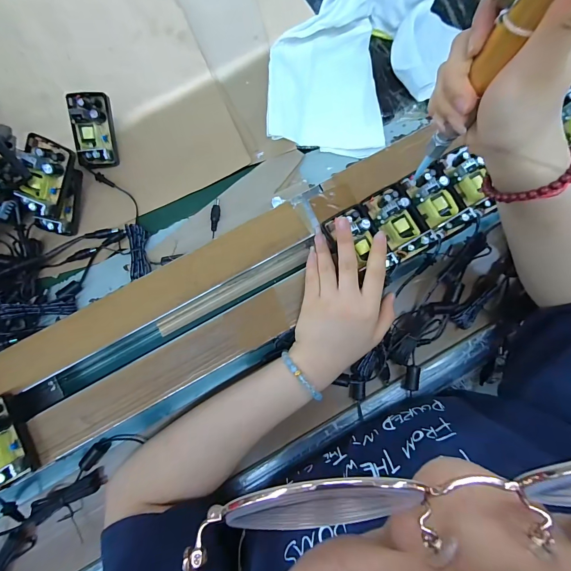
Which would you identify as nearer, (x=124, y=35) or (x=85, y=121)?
(x=85, y=121)

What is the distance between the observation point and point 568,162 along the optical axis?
0.227m

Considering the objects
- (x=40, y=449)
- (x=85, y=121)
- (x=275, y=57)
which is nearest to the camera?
(x=40, y=449)

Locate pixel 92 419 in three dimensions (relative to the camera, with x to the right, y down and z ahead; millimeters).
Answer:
(-194, 135, 294)

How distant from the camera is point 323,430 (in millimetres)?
351

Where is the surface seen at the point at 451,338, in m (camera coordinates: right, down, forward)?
(0.198, 0.064, 0.384)

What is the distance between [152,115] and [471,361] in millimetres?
501

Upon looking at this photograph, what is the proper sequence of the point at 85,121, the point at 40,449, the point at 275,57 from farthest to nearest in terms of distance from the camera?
the point at 275,57 → the point at 85,121 → the point at 40,449

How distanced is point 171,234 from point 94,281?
11.3 cm

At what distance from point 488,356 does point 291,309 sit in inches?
9.50

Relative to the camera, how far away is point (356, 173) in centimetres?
36.0

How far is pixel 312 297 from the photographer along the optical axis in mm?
315

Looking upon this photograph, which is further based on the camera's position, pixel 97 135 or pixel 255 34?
pixel 255 34

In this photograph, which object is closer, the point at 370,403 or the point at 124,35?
the point at 370,403

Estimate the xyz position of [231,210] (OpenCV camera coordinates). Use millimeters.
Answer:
(-69, -94, 380)

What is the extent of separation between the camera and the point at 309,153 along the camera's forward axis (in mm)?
405

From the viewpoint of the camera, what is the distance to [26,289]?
34.6 centimetres

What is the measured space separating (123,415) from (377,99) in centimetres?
48.4

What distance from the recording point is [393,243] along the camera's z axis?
33.9 centimetres

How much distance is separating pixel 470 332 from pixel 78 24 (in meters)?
0.653

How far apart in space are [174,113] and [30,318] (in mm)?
311

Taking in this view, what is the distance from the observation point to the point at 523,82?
183 millimetres

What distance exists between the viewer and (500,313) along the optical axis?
381 mm
